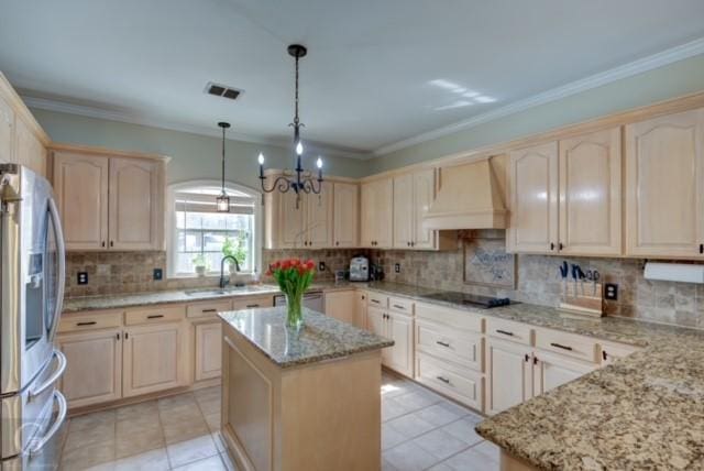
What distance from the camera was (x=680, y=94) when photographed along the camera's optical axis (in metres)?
2.44

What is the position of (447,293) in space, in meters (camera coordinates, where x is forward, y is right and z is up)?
(3.88, 1.04, -0.63)

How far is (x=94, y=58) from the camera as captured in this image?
256 cm

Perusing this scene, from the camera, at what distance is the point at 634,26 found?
7.19 ft

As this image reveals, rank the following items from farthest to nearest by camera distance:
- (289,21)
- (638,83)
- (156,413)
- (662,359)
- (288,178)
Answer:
(288,178) → (156,413) → (638,83) → (289,21) → (662,359)

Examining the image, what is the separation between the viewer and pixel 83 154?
10.6ft

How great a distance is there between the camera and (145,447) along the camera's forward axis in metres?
2.62

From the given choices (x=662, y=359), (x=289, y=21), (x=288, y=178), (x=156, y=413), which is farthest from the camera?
(x=288, y=178)

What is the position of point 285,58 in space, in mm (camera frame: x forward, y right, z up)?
(2582, -482, 1280)

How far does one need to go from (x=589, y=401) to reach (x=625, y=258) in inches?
70.1

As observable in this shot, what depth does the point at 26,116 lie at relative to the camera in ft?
8.12

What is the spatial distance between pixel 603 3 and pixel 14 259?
3290 mm

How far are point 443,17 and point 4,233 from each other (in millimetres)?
2518

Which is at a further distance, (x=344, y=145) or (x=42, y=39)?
(x=344, y=145)

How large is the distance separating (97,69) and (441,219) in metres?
3.18

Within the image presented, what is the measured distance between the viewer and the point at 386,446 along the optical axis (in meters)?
2.64

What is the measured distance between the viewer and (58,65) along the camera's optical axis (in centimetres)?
266

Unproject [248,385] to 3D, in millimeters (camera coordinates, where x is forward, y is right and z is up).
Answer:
(2180, -636, -919)

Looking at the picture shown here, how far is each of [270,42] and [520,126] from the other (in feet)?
7.92

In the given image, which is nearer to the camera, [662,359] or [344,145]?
[662,359]

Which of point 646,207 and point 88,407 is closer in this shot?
point 646,207

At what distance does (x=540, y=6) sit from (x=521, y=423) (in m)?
2.14

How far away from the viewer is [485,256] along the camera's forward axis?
3664mm
